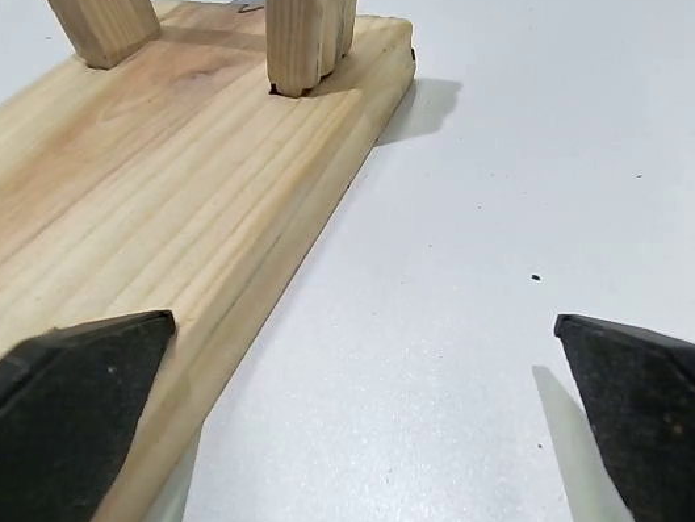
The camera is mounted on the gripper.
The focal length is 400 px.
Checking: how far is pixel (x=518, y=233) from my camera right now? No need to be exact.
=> 14 cm
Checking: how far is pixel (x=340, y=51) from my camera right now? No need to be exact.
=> 18 cm
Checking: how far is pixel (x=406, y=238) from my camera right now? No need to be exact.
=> 15 cm
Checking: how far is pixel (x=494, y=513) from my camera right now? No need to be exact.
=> 9 cm
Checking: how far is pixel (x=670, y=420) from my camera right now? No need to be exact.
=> 6 cm
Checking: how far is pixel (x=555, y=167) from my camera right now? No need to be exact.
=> 16 cm
